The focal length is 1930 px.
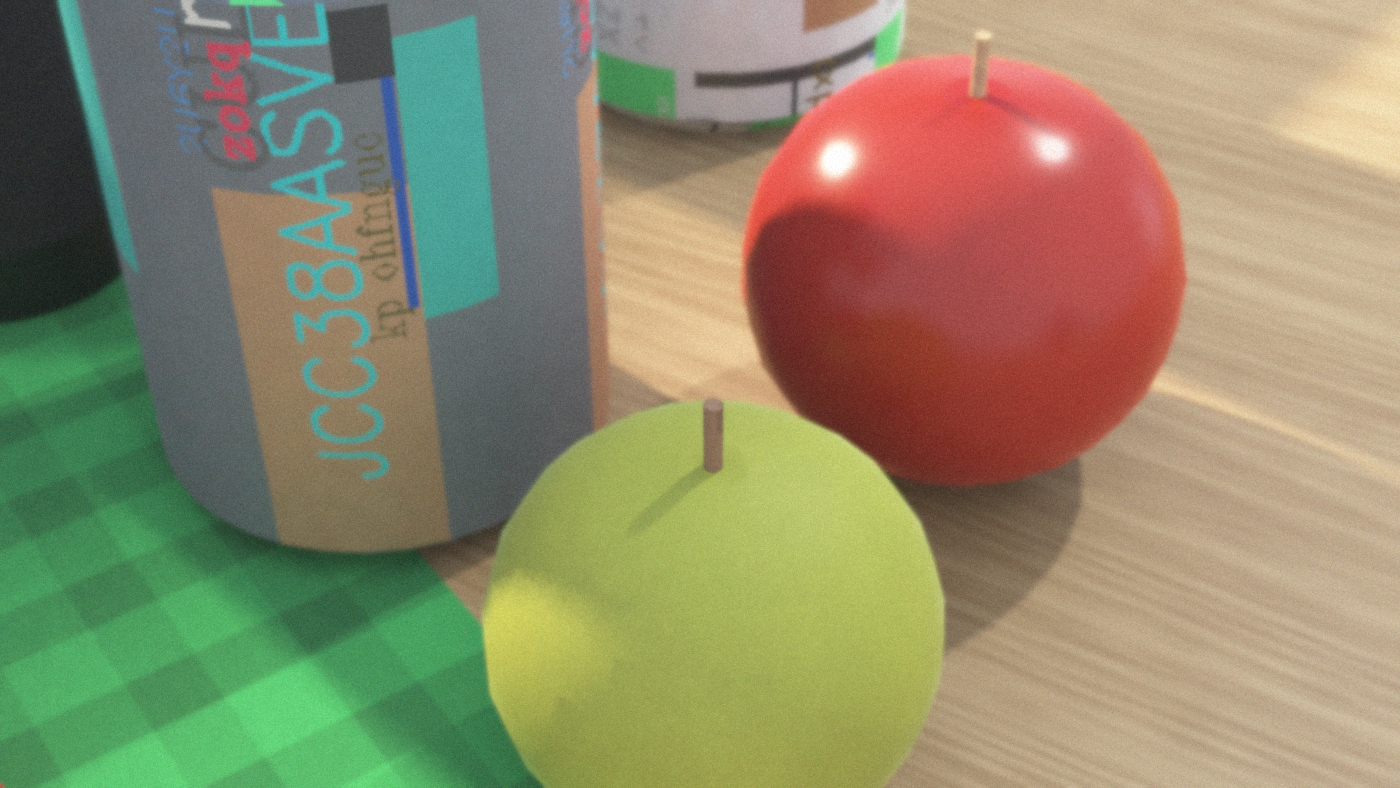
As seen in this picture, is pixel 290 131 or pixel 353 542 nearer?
pixel 290 131

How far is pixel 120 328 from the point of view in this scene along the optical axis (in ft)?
1.188

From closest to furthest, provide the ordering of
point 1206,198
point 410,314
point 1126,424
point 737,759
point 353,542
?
1. point 737,759
2. point 410,314
3. point 353,542
4. point 1126,424
5. point 1206,198

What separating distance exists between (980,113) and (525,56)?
0.072 metres

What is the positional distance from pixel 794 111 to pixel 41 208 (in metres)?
0.153

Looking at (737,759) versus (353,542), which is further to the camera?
(353,542)

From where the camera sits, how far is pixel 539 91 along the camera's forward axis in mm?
273

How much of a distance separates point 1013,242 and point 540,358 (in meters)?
0.074

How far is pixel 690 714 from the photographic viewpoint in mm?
232

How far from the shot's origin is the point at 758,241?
0.307m

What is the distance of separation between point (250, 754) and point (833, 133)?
128 mm

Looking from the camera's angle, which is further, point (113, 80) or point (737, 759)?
point (113, 80)

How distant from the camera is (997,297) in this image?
11.15 inches

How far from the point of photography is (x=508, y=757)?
28.1cm

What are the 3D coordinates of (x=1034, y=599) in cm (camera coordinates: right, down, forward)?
(5.3, 3.3, 30.6)

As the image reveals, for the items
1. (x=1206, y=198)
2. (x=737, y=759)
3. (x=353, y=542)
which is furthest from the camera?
(x=1206, y=198)

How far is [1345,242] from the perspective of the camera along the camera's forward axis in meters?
0.382

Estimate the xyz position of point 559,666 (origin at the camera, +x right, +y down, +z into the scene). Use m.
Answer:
(-0.017, 0.034, 0.238)

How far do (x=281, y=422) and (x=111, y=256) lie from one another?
9.9 centimetres

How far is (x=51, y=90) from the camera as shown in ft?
1.127

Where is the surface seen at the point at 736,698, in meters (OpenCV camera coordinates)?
(0.004, 0.037, 0.232)

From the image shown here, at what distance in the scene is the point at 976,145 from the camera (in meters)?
0.289

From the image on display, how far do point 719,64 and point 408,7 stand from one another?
15.5 centimetres
